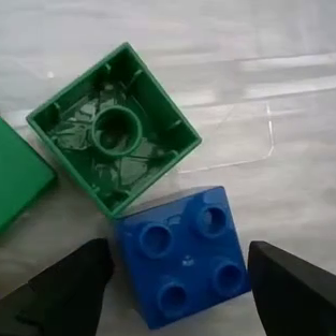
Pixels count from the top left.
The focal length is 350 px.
<question>Jaw opening for the small blue cube at [184, 255]?</question>
<answer>0.032m</answer>
